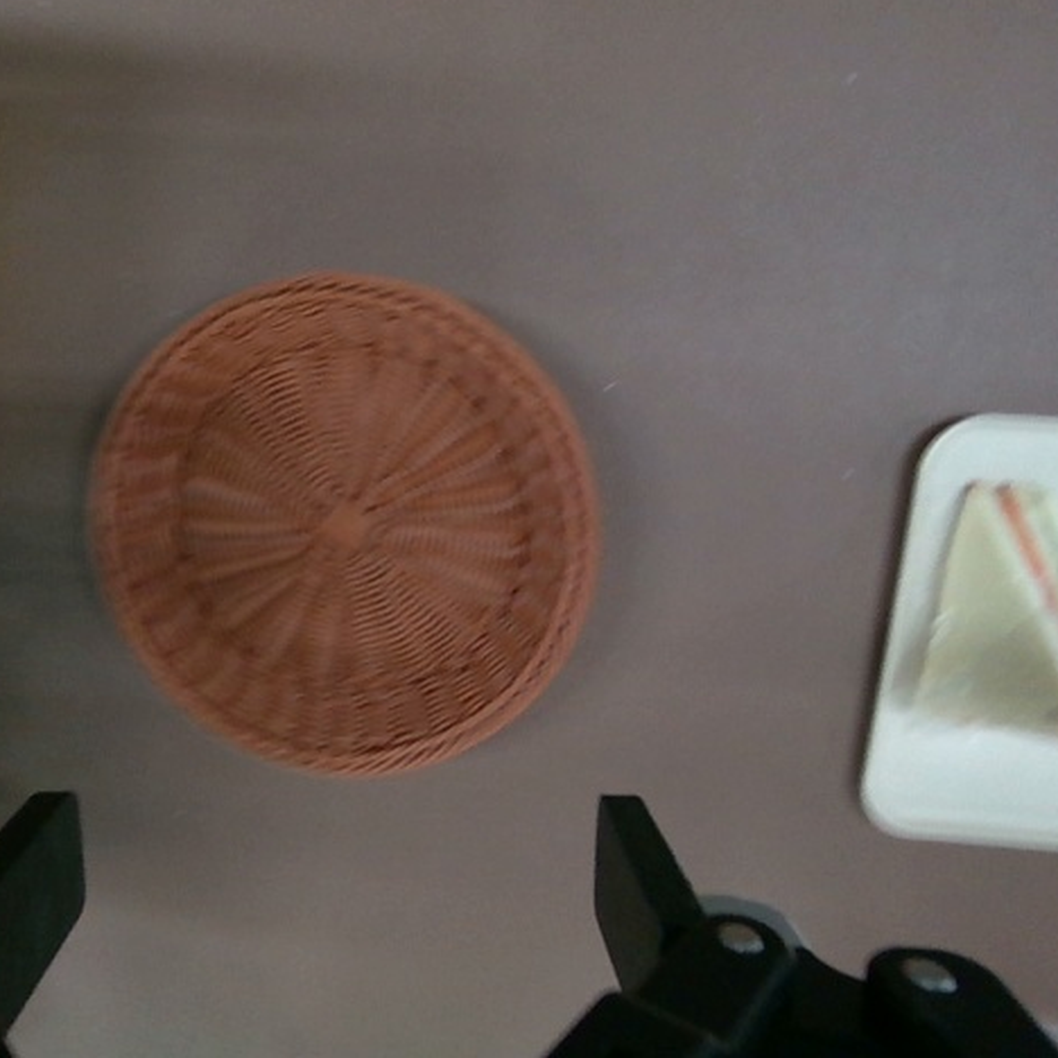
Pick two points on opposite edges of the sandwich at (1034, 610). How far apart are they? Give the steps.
True size ≈ 14.6 cm
Edges: (1019, 729), (1049, 494)
Size in the image = √((1049 − 1019)² + (729 − 494)²) = 237 px
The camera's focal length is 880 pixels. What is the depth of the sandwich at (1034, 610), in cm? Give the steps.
Distance = focal length × true size ÷ size in the image = 880 × 14.6 ÷ 237 = 54.2 cm
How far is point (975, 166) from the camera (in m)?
0.47
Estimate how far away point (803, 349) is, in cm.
50.2
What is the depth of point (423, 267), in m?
0.51
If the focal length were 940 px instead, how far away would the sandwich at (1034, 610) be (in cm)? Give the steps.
Distance = focal length × true size ÷ size in the image = 940 × 14.6 ÷ 237 = 57.9 cm
